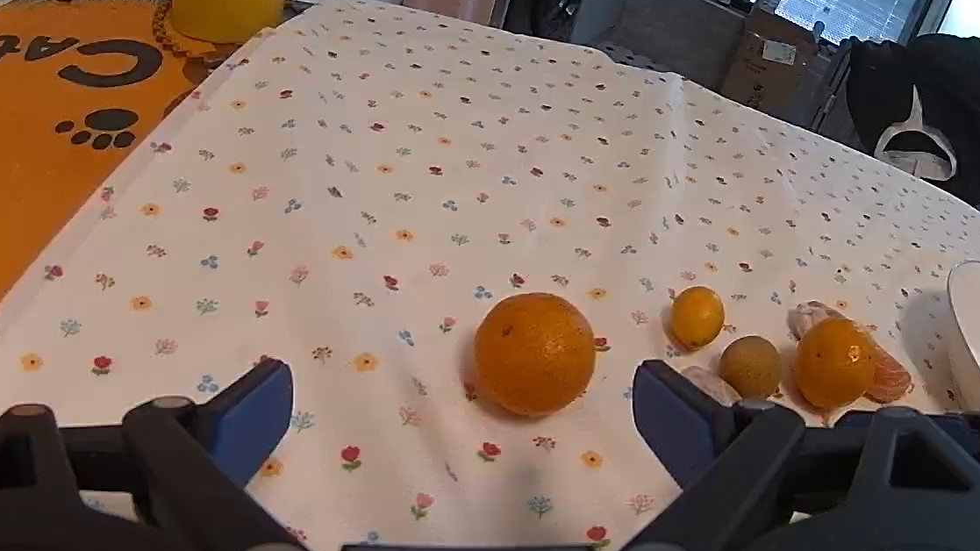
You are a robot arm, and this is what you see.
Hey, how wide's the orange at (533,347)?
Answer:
4.0cm
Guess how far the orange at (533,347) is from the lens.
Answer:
20.4cm
